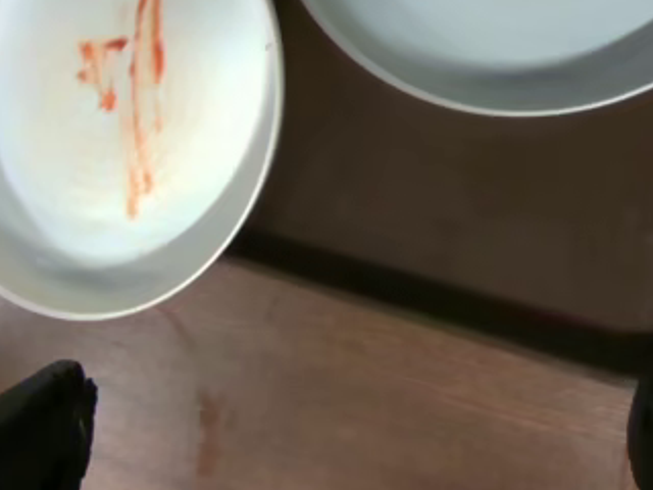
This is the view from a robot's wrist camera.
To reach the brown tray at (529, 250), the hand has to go right.
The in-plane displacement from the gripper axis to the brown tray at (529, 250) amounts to 6 cm right and 7 cm down.
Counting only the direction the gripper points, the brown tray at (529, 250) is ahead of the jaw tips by 14 cm.
